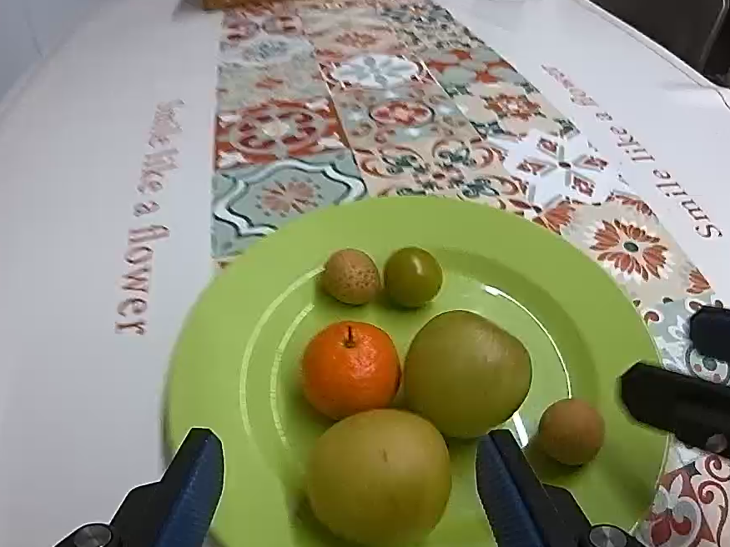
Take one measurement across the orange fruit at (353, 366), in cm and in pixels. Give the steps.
Physical size: about 3.9 cm
Edges: (301, 379), (397, 356)
Apparent size = sqrt((397 - 301)^2 + (379 - 356)^2) = 99 px
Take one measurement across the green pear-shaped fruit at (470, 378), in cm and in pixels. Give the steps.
Physical size: about 4.7 cm
Edges: (414, 337), (513, 411)
Apparent size = sqrt((513 - 414)^2 + (411 - 337)^2) = 124 px
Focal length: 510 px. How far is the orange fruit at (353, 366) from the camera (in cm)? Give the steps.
Distance from the camera = focal length * physical size / apparent size = 510 * 3.9 / 99 = 20.1 cm
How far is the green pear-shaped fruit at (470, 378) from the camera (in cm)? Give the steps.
Distance from the camera = focal length * physical size / apparent size = 510 * 4.7 / 124 = 19.3 cm
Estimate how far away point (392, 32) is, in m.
0.533
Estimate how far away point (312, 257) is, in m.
0.263
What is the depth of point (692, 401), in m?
0.111
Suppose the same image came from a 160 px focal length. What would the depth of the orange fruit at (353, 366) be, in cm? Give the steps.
Distance from the camera = focal length * physical size / apparent size = 160 * 3.9 / 99 = 6.3 cm
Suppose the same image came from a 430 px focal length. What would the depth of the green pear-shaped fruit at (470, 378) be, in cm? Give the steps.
Distance from the camera = focal length * physical size / apparent size = 430 * 4.7 / 124 = 16.3 cm
